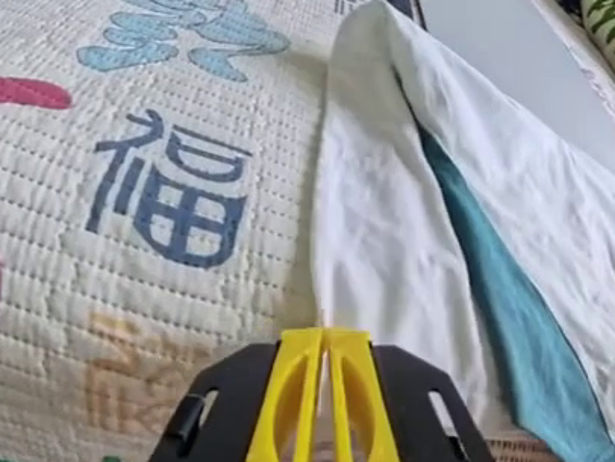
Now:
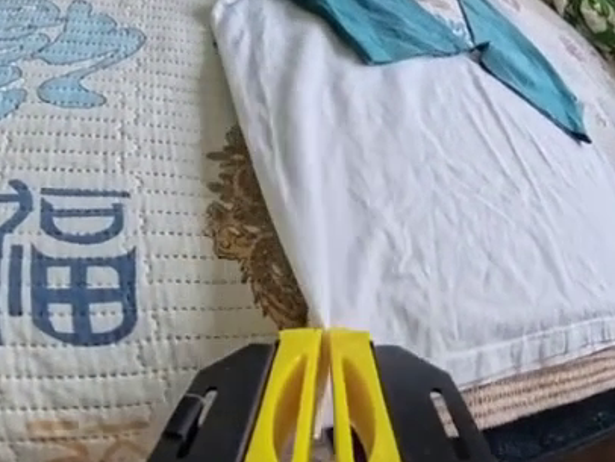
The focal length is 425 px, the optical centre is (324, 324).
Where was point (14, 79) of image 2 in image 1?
[169, 38]
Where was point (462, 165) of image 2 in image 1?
[551, 228]
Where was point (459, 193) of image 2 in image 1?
[545, 250]
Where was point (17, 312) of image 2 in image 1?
[121, 211]
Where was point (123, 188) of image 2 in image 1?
[247, 148]
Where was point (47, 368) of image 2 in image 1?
[132, 269]
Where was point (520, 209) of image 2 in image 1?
[597, 283]
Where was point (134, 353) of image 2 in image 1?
[219, 284]
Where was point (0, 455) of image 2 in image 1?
[51, 335]
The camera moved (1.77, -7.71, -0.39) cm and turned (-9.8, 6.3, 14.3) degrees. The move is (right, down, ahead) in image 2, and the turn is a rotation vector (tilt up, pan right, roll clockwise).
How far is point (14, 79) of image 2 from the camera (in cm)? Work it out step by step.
Same point in image 1: (169, 38)
Lens distortion: too large to triangulate
Estimated depth ≈ 31.9 cm
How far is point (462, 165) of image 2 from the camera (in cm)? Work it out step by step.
Same point in image 1: (551, 228)
Lens distortion: too large to triangulate
Estimated depth ≈ 52.7 cm
